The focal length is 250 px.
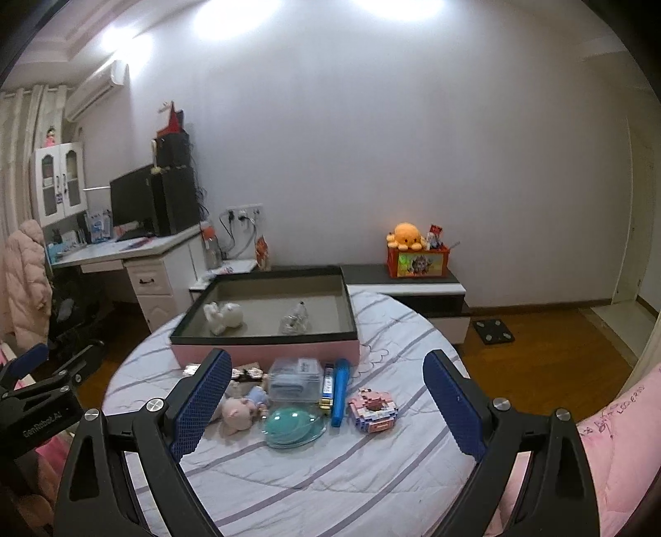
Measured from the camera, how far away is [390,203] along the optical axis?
1367 mm

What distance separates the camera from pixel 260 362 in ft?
1.10

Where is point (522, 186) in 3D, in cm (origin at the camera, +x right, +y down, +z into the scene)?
(127.7, -62.9, 120.3)

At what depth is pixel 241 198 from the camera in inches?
55.81

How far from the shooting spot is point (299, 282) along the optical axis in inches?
21.08

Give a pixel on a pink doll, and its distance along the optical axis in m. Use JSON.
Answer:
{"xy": [239, 412], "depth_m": 0.240}

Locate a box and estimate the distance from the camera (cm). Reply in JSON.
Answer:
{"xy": [415, 256], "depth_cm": 126.3}

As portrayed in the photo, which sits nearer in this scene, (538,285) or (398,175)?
(398,175)

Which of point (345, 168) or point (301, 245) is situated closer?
point (345, 168)

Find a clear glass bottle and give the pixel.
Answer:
[293, 320]

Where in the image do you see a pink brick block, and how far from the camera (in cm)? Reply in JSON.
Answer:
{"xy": [374, 409], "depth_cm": 25.4}

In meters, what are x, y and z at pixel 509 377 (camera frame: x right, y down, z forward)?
(0.987, 0.506, 1.042)

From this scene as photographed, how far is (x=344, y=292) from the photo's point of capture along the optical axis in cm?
46.7

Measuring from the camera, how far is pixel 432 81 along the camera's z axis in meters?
1.02

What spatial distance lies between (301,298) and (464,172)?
1313mm

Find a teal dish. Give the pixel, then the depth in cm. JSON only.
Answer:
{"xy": [291, 426], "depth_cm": 23.2}

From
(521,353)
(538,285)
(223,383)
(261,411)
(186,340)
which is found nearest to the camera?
(223,383)

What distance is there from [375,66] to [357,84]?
0.17 metres

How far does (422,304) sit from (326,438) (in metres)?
1.08

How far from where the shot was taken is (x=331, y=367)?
323mm

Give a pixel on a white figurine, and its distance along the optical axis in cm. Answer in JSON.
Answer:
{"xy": [222, 315], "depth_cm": 41.0}

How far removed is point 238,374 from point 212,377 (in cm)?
23.8

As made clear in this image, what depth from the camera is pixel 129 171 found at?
1356 millimetres
